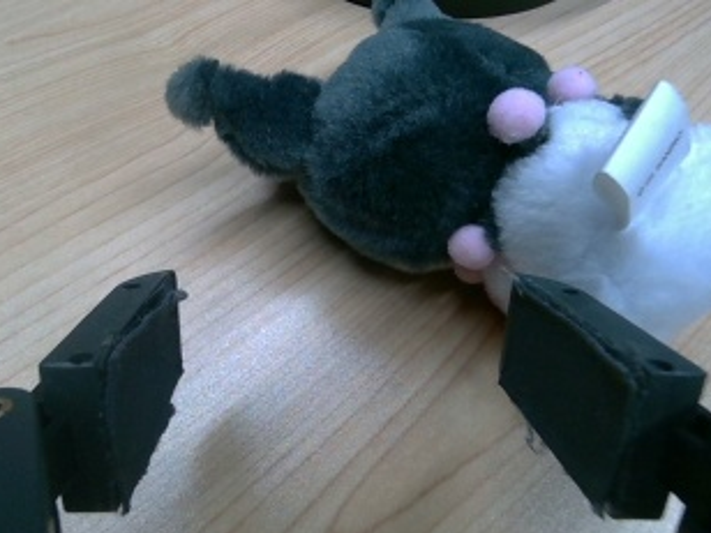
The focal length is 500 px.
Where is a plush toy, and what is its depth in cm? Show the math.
Position in the image: (444, 148)
Endpoints: (422, 270), (522, 45)
Size in pixels = √((522 - 422)² + (270 - 45)²) = 246 px
Real size ≈ 5.8 cm
Distance = focal length · real size / size in pixels = 500 · 5.8 / 246 = 11.8 cm
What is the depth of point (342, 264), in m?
0.144
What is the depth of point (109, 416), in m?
0.068
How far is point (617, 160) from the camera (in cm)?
7.9
